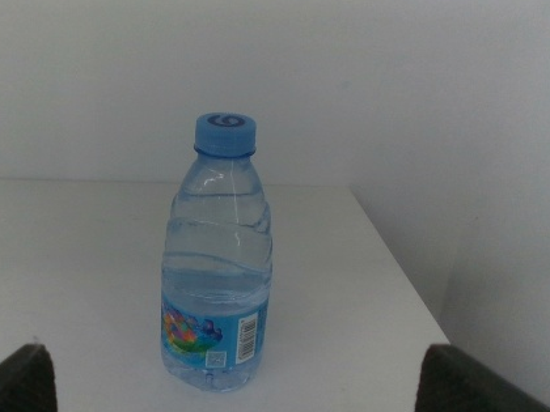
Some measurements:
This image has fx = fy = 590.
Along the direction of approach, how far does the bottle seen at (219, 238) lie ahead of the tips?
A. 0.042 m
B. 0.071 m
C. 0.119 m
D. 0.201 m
D
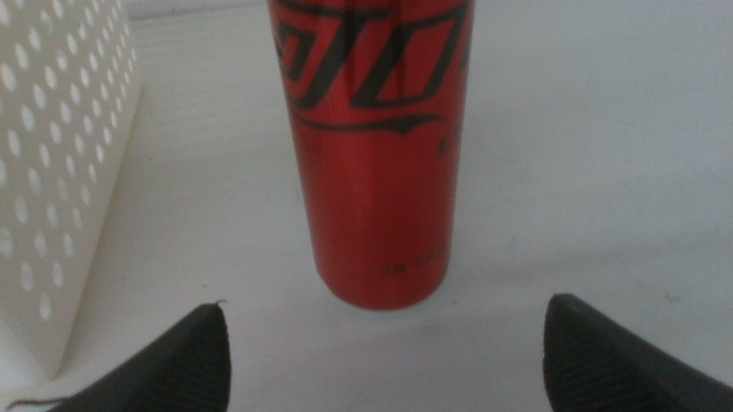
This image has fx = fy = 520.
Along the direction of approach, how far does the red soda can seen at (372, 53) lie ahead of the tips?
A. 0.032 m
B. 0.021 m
A
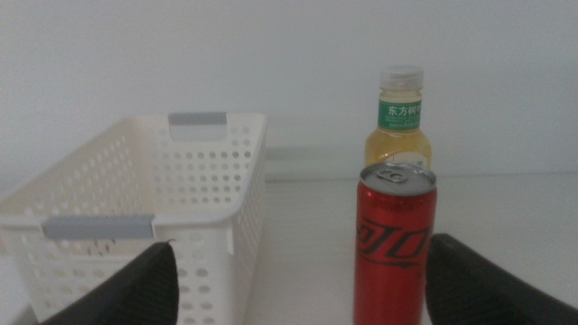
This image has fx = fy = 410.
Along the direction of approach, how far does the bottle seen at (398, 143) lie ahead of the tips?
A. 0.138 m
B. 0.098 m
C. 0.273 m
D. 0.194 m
C
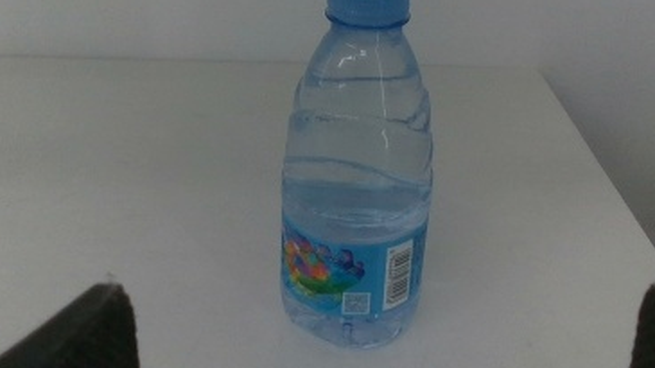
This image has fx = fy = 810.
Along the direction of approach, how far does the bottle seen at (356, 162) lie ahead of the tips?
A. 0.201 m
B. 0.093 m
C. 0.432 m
A
